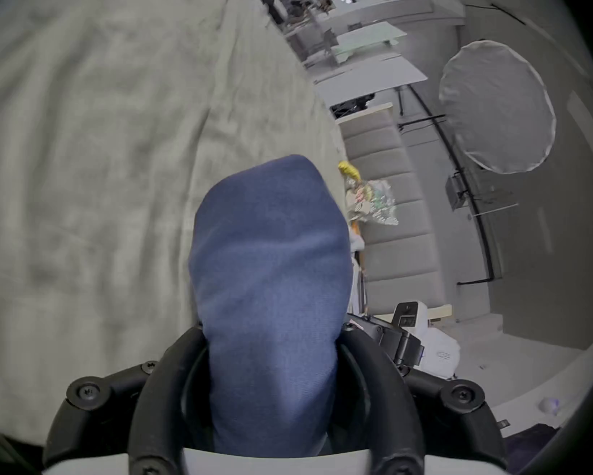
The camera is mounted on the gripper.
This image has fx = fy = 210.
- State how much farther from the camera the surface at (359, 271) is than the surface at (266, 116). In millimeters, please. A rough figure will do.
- 477 millimeters.
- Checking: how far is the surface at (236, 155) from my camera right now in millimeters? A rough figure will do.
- Roughly 218 millimeters from the viewpoint.
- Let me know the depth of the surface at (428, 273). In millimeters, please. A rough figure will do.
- About 748 millimeters from the camera.
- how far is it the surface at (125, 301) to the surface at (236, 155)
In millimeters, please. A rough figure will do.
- I'd say 188 millimeters.
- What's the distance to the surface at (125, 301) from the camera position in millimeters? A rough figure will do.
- The depth is 95 millimeters.
